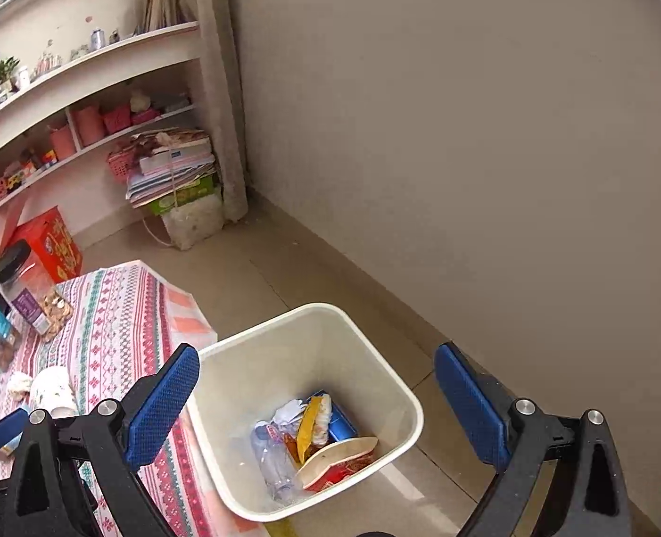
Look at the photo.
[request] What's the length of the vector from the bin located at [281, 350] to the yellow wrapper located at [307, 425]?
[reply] about 13.5 cm
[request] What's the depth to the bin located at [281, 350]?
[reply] about 39.7 cm
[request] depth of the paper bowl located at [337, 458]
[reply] about 38.0 cm
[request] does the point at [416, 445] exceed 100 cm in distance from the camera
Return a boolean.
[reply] false
